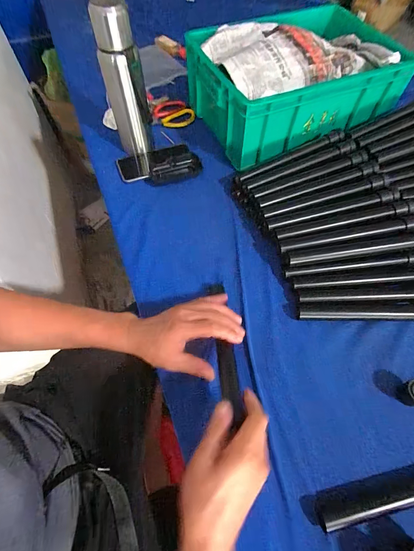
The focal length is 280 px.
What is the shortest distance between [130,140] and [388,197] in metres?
0.528

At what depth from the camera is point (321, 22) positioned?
0.717m

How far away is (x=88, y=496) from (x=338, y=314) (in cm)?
44.9

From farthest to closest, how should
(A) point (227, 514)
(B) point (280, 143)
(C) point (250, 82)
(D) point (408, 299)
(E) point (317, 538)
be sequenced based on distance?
1. (B) point (280, 143)
2. (C) point (250, 82)
3. (D) point (408, 299)
4. (E) point (317, 538)
5. (A) point (227, 514)

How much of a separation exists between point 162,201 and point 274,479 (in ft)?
1.726

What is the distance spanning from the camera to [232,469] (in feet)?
0.797

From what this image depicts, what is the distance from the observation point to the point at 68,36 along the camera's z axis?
115.9cm

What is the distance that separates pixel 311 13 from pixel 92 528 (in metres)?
1.094

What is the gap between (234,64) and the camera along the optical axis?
0.560m

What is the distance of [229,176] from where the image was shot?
591mm

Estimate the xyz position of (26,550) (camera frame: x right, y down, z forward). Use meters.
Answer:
(-0.172, 0.263, 0.244)

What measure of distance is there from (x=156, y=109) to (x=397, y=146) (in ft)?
1.792

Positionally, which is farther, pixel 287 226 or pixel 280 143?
pixel 280 143

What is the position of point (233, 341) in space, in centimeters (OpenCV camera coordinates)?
(3.4, 8.8, 35.2)

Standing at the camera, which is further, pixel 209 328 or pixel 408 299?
pixel 408 299

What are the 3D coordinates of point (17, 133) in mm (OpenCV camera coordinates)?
(-577, -424, 886)

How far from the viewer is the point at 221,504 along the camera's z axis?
234mm

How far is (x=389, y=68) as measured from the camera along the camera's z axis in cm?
56.9

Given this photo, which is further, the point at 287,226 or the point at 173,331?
the point at 287,226

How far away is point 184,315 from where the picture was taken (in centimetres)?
36.4

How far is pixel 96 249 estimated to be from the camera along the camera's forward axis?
142.9cm

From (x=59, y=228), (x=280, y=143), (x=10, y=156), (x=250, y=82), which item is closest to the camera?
(x=250, y=82)

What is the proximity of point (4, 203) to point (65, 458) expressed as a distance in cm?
72.7
